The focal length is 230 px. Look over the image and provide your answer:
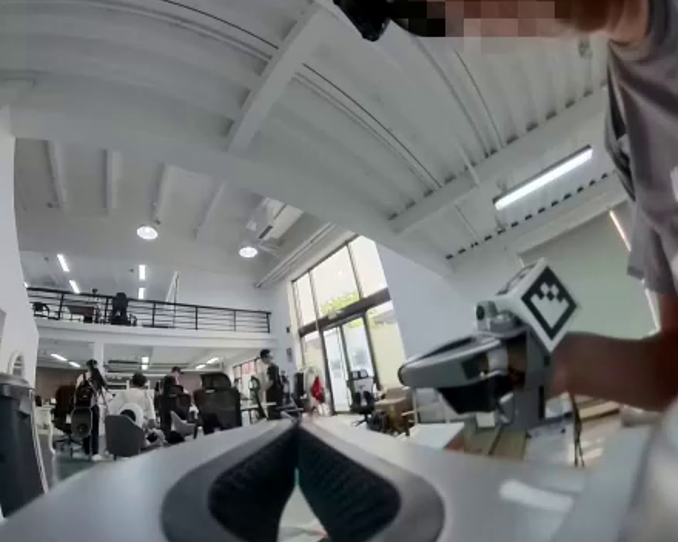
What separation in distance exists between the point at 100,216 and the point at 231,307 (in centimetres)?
522.5

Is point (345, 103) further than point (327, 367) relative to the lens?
No

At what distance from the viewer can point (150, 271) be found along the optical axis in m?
6.655

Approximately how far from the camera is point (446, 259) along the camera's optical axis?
413.8 cm

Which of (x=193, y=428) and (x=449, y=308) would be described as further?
(x=449, y=308)

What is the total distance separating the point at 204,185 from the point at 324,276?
14.231 feet

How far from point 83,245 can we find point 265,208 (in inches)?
218.57

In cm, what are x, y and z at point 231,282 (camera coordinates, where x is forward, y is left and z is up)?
(759.9, 372.9, -33.8)

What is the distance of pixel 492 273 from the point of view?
375.1 centimetres

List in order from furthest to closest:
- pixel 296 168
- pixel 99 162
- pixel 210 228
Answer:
pixel 210 228
pixel 99 162
pixel 296 168

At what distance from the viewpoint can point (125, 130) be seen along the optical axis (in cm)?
89.7

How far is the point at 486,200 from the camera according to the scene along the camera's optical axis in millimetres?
2869

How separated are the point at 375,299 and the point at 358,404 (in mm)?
2509

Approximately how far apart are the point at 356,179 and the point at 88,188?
715.0cm

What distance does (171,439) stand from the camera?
216.1 centimetres

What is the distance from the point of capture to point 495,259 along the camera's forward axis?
3.744m

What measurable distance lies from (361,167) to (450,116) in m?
0.847

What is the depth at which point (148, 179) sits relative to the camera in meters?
4.836

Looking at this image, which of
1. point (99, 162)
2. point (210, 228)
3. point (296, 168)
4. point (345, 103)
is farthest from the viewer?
point (210, 228)

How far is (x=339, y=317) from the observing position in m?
6.343

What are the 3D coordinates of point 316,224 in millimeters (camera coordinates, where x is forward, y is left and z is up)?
(6276, 576, 1272)

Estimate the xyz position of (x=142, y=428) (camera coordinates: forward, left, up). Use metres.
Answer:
(1.349, 1.770, -1.424)

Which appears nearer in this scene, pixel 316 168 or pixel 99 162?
pixel 316 168
